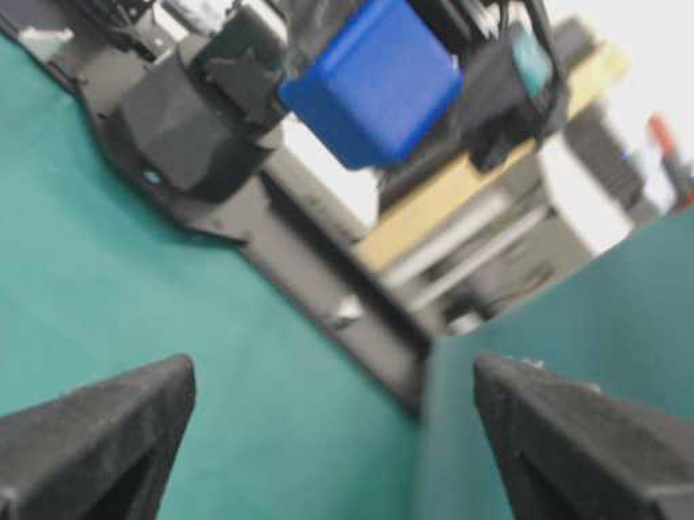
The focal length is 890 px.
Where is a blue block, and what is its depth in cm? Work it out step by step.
Location: (372, 81)
Edge pixels: (324, 141), (432, 31)
Size in pixels = sqrt((432 - 324)^2 + (141 - 31)^2) = 154 px
Physical size ≈ 4.9 cm
Depth = focal length * physical size / size in pixels = 890 * 4.9 / 154 = 28.3 cm
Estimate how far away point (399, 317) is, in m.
0.915
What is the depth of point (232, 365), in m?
0.671
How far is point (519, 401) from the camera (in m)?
0.132
